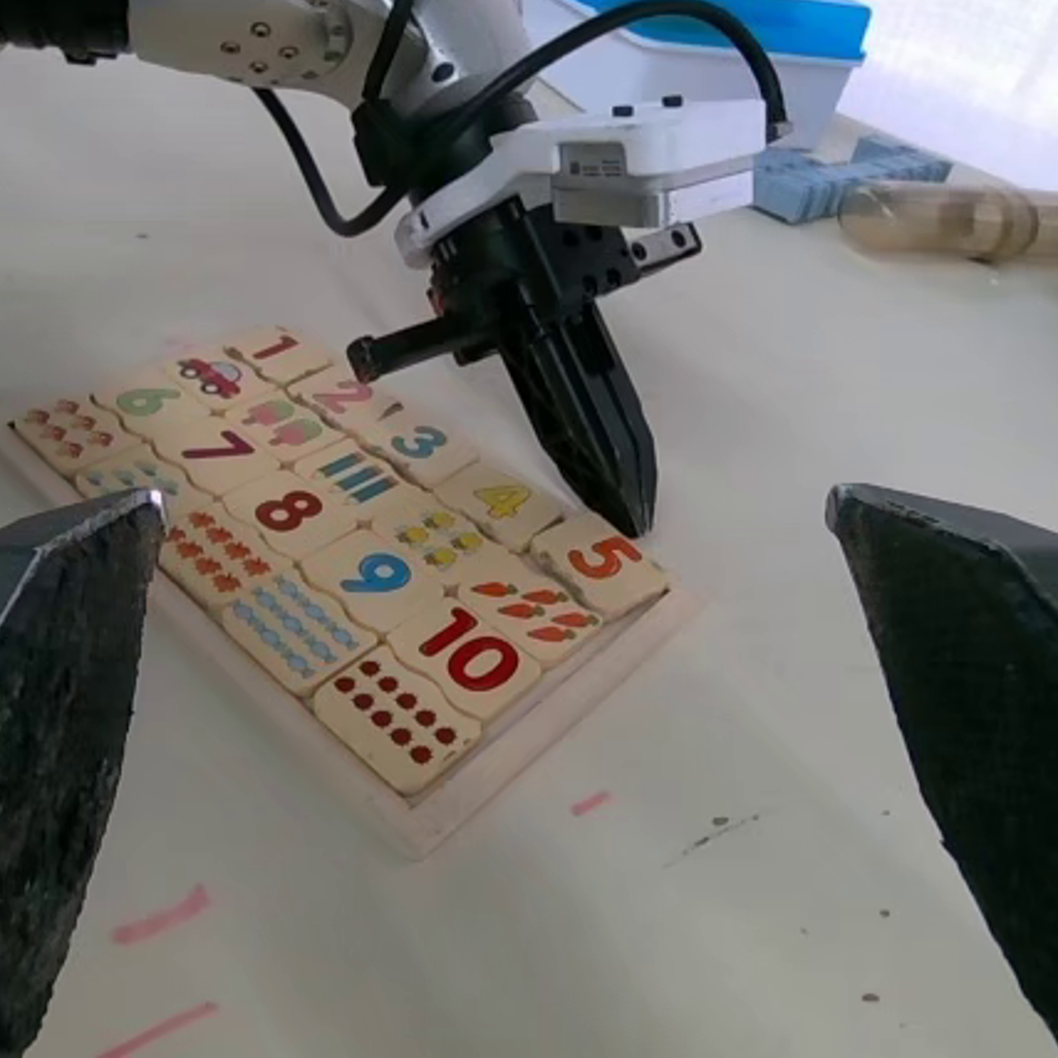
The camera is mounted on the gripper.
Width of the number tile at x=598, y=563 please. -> 3.6cm wide.
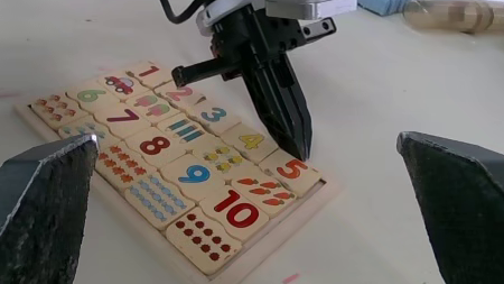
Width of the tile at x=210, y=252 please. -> 3.5cm wide.
